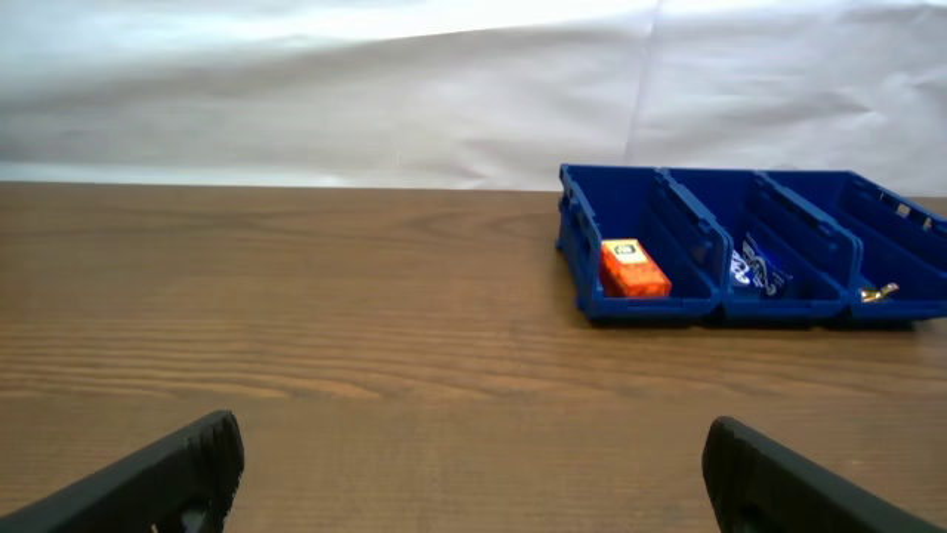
How far would the fingers have to move in a straight line to touch the blue three-compartment tray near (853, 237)? Tell me briefly.
Estimated at 0.389 m.

